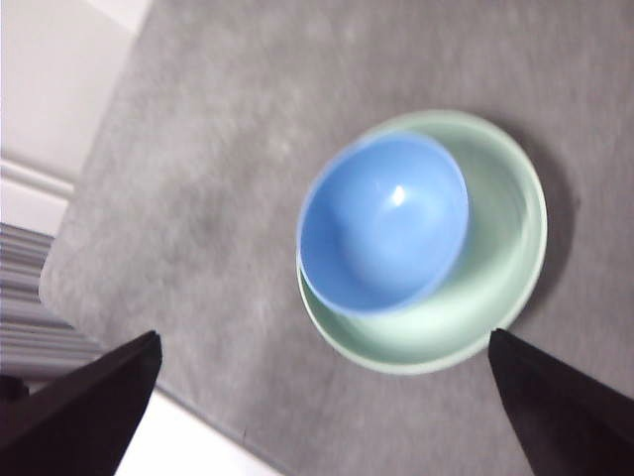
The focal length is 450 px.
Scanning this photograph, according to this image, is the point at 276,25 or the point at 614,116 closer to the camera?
the point at 614,116

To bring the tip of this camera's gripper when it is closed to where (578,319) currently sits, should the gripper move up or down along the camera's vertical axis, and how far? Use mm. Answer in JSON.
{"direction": "down", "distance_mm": 21}

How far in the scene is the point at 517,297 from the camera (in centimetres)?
28.0

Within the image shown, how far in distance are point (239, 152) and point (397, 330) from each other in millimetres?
296

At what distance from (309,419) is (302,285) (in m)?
0.11

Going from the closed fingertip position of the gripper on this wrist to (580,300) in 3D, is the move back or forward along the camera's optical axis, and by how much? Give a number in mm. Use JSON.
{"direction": "forward", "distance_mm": 153}

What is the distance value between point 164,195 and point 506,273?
451mm

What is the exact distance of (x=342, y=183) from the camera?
0.36 meters

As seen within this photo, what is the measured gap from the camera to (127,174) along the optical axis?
674 millimetres

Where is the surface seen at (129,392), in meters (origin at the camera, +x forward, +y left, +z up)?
(0.106, 0.046, -0.037)

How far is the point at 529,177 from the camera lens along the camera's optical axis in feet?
0.95

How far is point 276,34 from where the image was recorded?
1.800 feet

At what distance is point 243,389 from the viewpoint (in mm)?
418

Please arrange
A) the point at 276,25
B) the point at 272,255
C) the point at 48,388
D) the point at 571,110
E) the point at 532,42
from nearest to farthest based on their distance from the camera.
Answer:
the point at 48,388 < the point at 571,110 < the point at 532,42 < the point at 272,255 < the point at 276,25

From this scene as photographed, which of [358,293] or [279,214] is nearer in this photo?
[358,293]

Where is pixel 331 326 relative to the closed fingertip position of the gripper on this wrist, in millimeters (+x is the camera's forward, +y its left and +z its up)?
(229, -4, -42)

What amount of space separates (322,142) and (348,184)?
0.10 meters

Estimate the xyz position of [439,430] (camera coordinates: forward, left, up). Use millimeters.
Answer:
(303, -77, -131)

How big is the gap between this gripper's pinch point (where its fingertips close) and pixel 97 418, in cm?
5.7

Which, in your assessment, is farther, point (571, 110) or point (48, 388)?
point (571, 110)

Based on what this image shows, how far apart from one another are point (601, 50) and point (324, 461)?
36.2 cm

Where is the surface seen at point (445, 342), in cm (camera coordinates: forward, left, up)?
(31.8, -8.5, -7.5)

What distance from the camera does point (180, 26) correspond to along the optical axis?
2.338 feet

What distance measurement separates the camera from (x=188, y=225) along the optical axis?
542mm

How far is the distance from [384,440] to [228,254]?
25.3 cm

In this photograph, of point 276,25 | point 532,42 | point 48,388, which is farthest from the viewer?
point 276,25

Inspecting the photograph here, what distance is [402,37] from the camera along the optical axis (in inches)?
16.72
